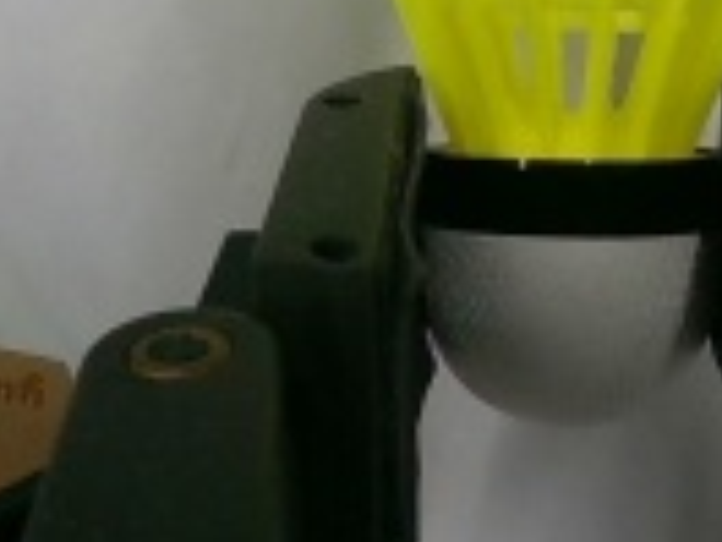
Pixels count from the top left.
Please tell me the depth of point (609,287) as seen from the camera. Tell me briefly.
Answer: That's 93 millimetres.
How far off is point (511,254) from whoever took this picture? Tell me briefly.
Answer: 94 millimetres from the camera.
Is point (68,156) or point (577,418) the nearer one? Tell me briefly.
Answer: Should be point (577,418).
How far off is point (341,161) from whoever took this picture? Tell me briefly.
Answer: Around 91 millimetres.
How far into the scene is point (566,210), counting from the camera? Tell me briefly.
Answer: It's 93 millimetres away.
